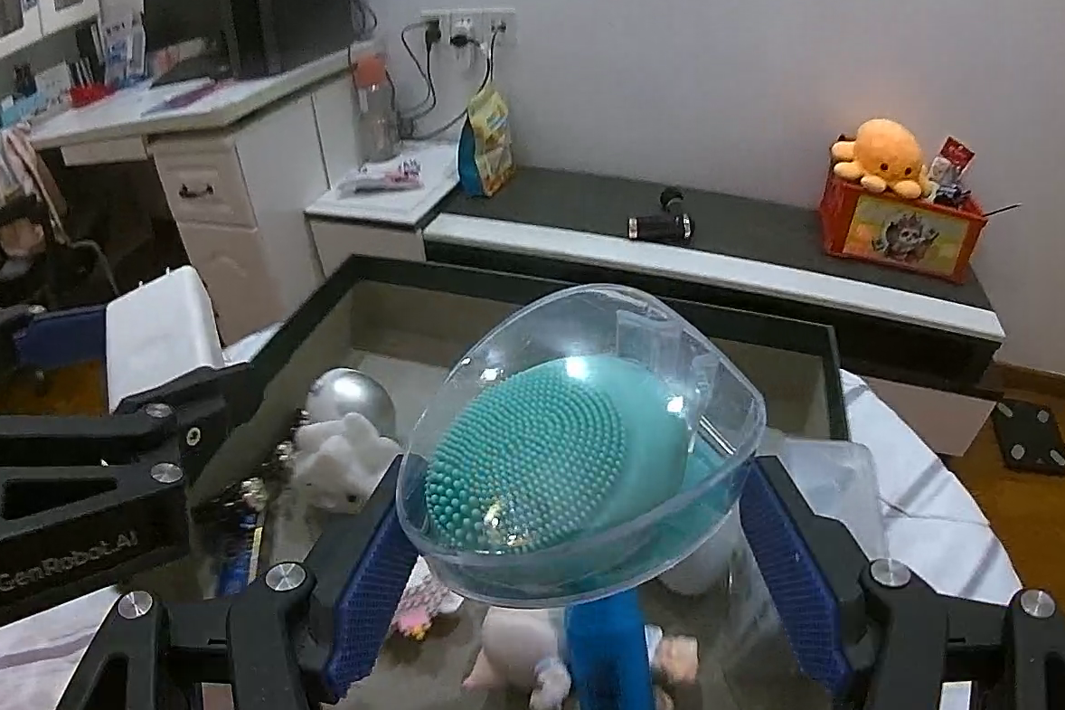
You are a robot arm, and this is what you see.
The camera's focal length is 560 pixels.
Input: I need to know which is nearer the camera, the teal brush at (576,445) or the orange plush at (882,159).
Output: The teal brush
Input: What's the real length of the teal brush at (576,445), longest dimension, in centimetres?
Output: About 4.9 centimetres
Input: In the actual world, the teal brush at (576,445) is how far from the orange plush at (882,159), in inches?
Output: About 40.3 inches
